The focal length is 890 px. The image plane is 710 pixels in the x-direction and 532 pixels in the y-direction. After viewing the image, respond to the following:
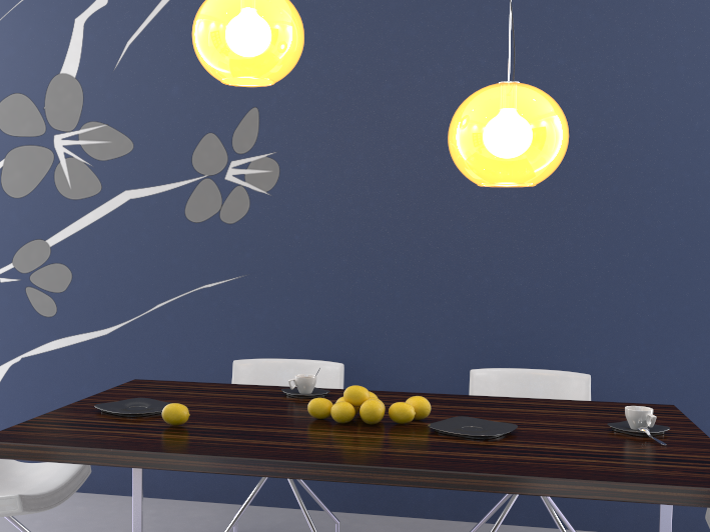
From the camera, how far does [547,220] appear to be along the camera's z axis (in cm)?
420

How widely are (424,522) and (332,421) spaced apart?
1.71 metres

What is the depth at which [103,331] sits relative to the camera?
456 cm

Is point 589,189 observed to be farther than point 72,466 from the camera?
Yes

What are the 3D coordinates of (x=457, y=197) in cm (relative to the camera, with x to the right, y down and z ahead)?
(49, -33, 427)

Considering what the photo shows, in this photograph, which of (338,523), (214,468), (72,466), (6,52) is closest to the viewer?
(214,468)

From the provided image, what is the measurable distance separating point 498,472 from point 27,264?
322 cm

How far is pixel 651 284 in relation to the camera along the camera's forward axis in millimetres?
4137

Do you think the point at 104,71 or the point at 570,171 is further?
the point at 104,71

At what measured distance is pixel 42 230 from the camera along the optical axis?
460cm

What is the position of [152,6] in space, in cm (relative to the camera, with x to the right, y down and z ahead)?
(-103, -132, 447)

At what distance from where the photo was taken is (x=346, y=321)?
14.3 feet

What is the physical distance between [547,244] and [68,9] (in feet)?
8.85

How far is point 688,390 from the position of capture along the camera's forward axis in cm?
413

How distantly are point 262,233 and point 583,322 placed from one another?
1597 millimetres

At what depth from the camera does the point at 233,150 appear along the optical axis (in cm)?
443

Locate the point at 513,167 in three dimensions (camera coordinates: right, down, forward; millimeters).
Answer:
(456, -285, 2591)

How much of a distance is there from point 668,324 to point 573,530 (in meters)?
1.06

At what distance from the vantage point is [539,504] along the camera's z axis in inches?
167

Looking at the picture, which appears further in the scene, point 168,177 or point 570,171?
point 168,177

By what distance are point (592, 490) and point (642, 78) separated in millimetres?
2515

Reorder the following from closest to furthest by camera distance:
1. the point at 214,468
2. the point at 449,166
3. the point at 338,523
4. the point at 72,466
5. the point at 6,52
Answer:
the point at 214,468 → the point at 72,466 → the point at 338,523 → the point at 449,166 → the point at 6,52

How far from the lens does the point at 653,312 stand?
414 centimetres
